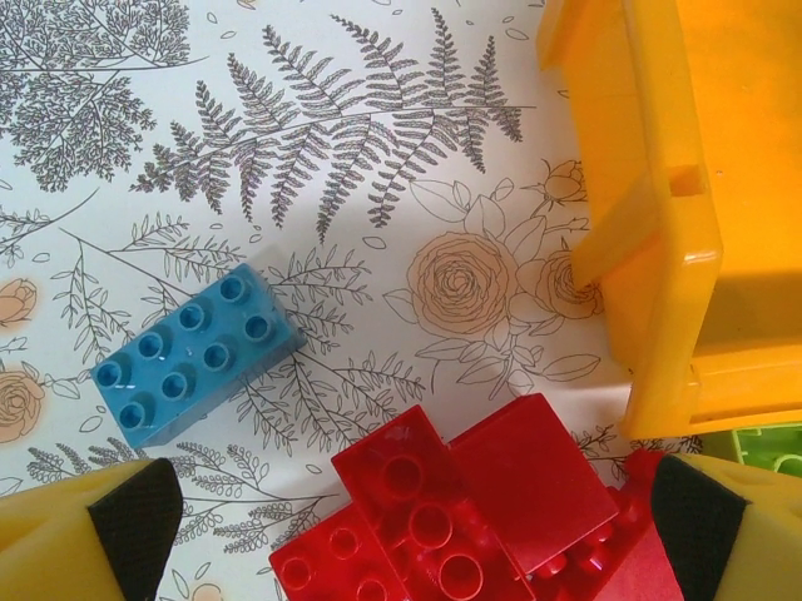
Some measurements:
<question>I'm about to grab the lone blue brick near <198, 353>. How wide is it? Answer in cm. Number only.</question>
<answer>3.4</answer>
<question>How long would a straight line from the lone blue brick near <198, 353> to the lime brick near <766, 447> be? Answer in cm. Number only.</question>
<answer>18.1</answer>
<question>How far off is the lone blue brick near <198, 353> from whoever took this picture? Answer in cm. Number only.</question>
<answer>16.1</answer>
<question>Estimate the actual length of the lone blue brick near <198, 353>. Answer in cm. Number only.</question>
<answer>6.3</answer>
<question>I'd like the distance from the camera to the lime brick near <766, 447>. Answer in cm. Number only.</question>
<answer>14.7</answer>
